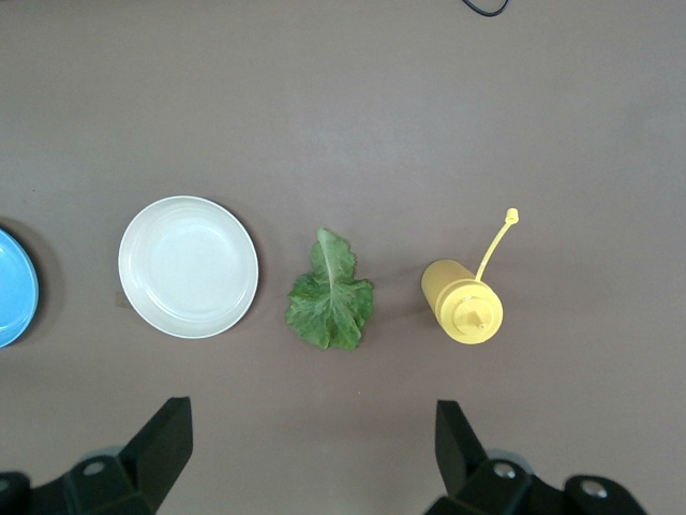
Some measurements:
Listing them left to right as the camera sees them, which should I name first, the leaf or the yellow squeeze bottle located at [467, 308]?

the leaf

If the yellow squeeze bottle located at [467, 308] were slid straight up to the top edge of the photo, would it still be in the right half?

yes

